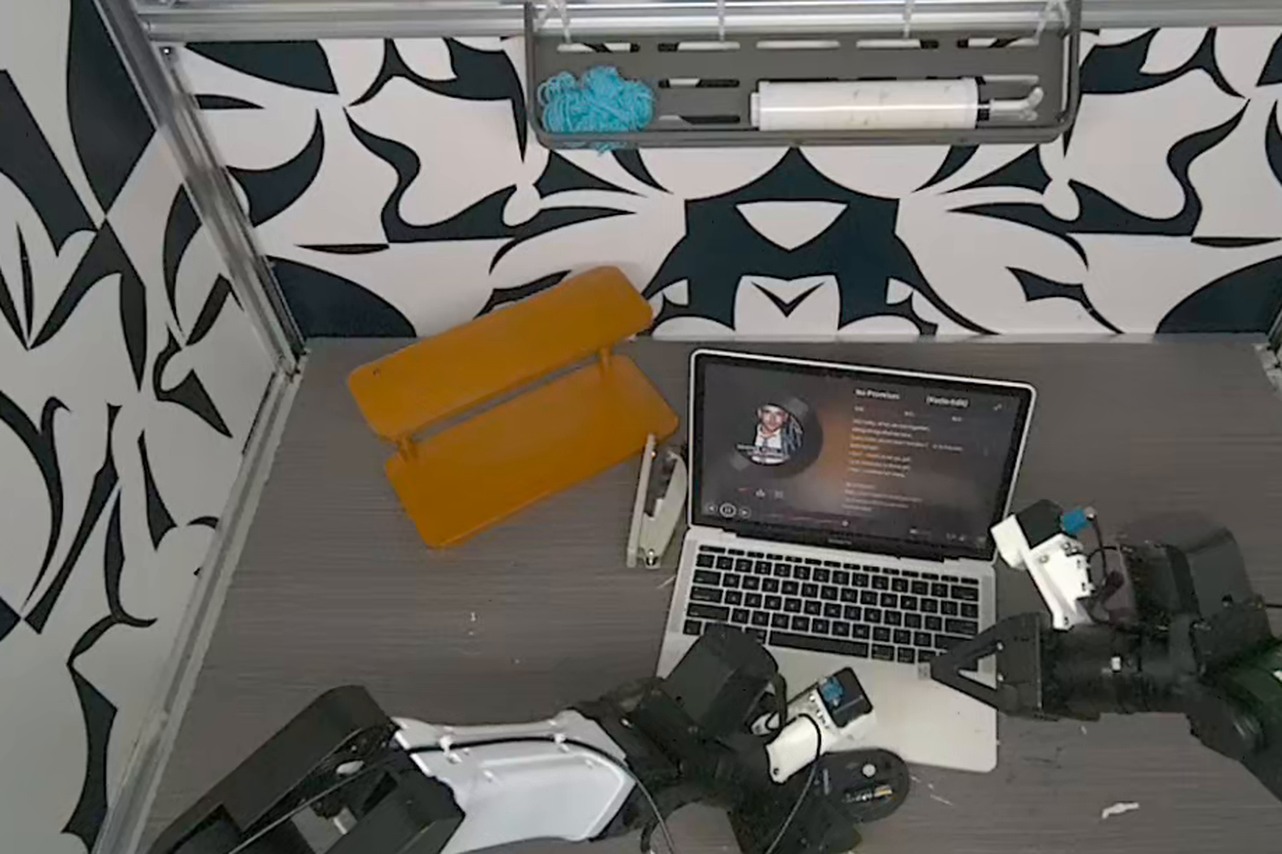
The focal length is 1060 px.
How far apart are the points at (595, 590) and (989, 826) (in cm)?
41.5
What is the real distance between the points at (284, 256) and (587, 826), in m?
0.80
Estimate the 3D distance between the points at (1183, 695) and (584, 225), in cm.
78.3
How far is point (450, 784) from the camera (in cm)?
49.7
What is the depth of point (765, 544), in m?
1.03
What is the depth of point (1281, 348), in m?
1.25
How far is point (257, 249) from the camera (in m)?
1.15
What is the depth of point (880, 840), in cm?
86.5
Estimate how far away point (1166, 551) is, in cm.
61.6
